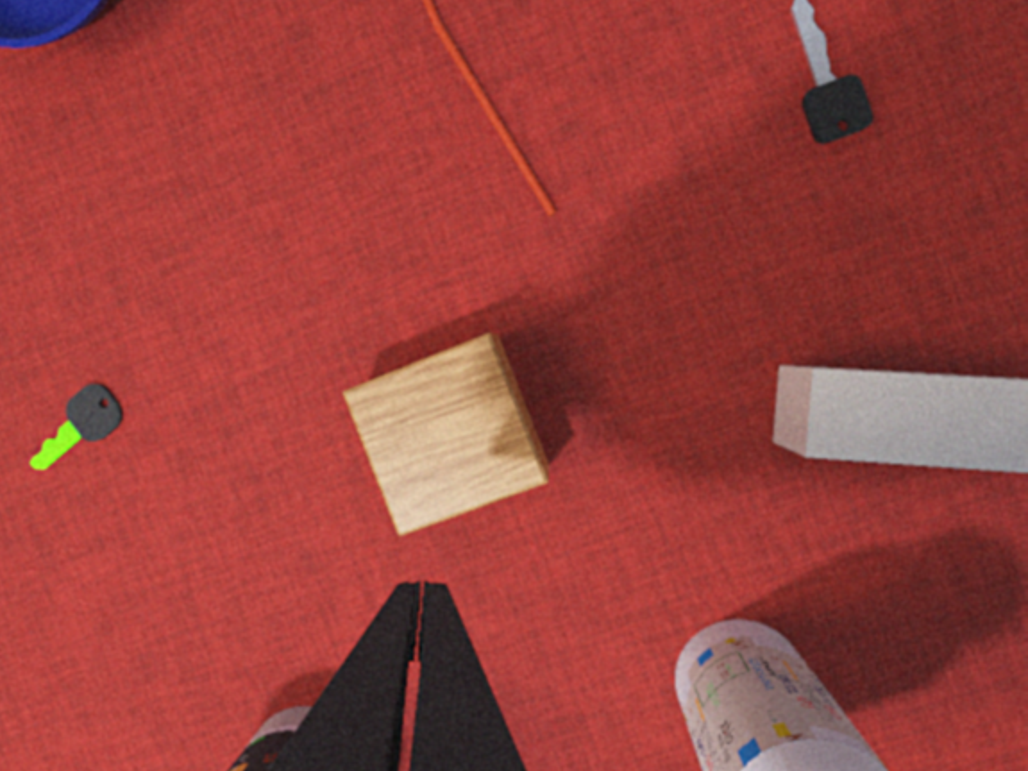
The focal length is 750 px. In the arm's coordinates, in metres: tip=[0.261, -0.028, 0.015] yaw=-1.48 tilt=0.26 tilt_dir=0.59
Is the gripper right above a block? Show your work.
Block: pixel (447, 433)
Where the gripper would land: (469, 504)
Error right in the image ≈ -0.003 m
Error up in the image ≈ 0.029 m
Image right, in the arm's axes = (cos(yaw), sin(yaw)) = (cos(-1.48), sin(-1.48)) = (0.091, -0.996)
Image up, in the arm's axes = (-sin(yaw), cos(yaw)) = (0.996, 0.091)
Move = error right × image right + error up × image up = -0.003 × (0.091, -0.996) + 0.029 × (0.996, 0.091) = (0.029, 0.006) m
New position = tip + move = (0.261, -0.028) + (0.029, 0.006) = (0.290, -0.022) m
Distance to move = √(0.029² + 0.006²) = 0.030 m
Lined up (within 0.02 m)? 0.030 ≥ 0.02, so no
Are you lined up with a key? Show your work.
Key: pixel (83, 423)
Where the gripper would land: (469, 504)
Error right in the image ≈ -0.151 m
Error up in the image ≈ 0.027 m
Image right, in the arm's axes = (cos(yaw), sin(yaw)) = (cos(-1.48), sin(-1.48)) = (0.091, -0.996)
Image up, in the arm's axes = (-sin(yaw), cos(yaw)) = (0.996, 0.091)
Move = error right × image right + error up × image up = -0.151 × (0.091, -0.996) + 0.027 × (0.996, 0.091) = (0.013, 0.153) m
New position = tip + move = (0.261, -0.028) + (0.013, 0.153) = (0.274, 0.125) m
Distance to move = √(0.013² + 0.153²) = 0.154 m
Lined up (within 0.02 m)? 0.154 ≥ 0.02, so no
